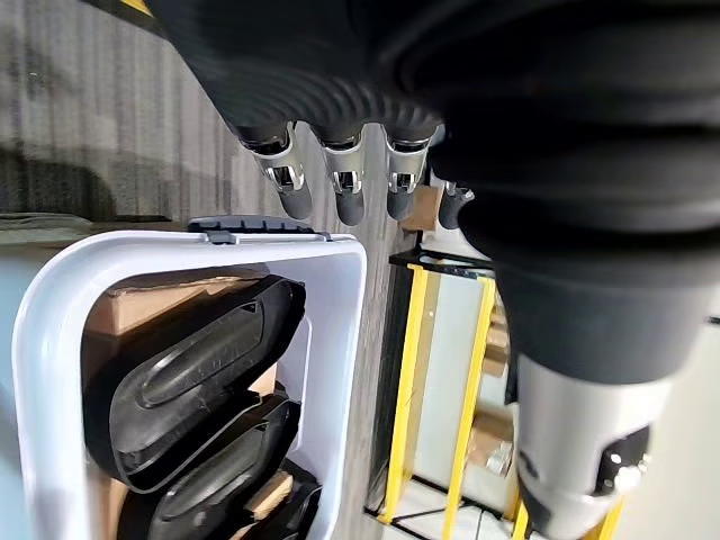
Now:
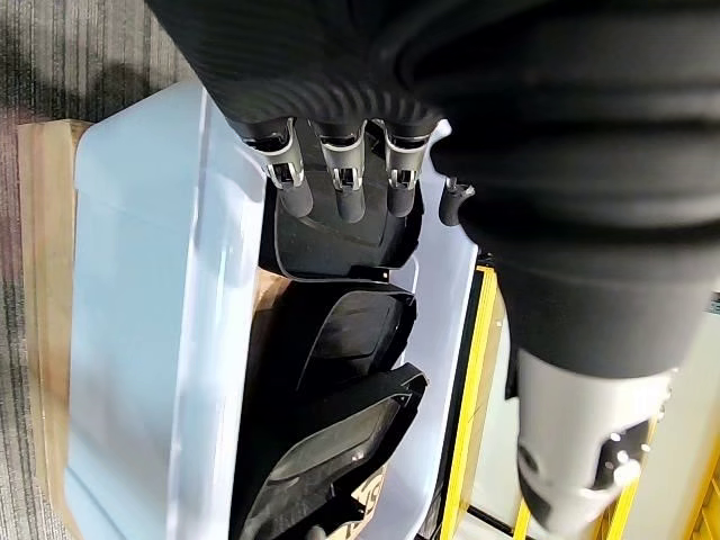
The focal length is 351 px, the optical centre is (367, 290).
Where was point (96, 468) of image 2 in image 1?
out of view
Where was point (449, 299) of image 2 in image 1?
[342, 352]
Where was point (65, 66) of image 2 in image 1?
out of view
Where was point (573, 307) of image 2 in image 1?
on the gripper
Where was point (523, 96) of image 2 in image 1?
on the gripper
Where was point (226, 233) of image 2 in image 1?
[47, 451]
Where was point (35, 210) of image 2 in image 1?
out of view
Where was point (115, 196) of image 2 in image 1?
out of view
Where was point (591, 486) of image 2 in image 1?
on the gripper
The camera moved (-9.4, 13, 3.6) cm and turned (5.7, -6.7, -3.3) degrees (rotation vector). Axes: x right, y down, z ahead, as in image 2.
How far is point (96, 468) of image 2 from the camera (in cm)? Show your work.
Match in image 1: out of view, so can't triangulate
Estimated depth ~ 31.2 cm
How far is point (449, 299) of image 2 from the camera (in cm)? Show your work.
Match in image 1: (342, 352)
Lens distortion: small
With the camera's turn undone = (342, 352) rotated by (-5.7, 6.7, 3.3) degrees = (378, 388)
Parallax in y = 388 - 299 = 89 px
Pixels from centre = 388 - 290 = 98 px
Depth = (focal length * move down - pixels from centre * move ahead) / parallax = (351 * 13 - 98 * 3.6) / 89 = (4563 - 352.8) / 89 = 4210.2 / 89 = 47.3 cm
